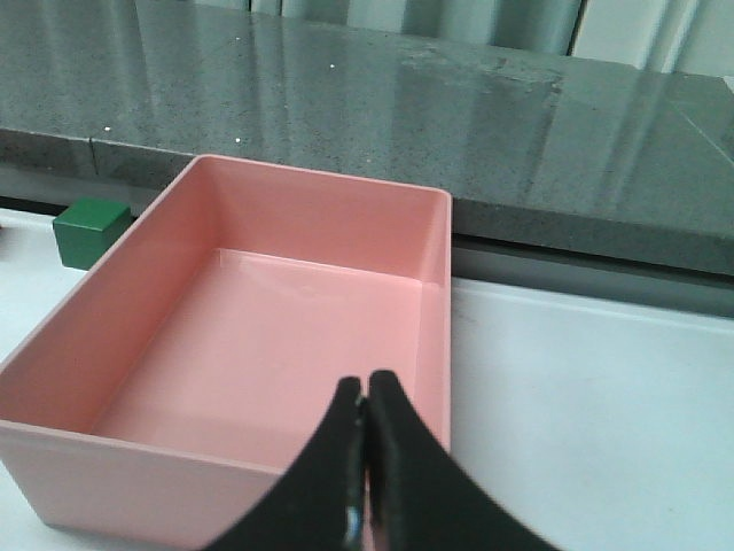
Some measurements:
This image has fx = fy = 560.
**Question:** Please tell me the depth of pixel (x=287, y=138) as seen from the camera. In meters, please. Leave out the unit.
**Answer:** 0.606

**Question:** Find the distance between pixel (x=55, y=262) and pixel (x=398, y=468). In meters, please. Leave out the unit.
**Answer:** 0.550

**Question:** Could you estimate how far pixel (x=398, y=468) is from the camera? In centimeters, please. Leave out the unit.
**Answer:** 7.9

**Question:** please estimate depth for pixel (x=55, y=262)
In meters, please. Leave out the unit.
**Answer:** 0.540

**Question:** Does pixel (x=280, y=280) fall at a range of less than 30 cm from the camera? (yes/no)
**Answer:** no

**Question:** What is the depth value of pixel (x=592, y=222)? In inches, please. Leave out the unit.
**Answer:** 21.1

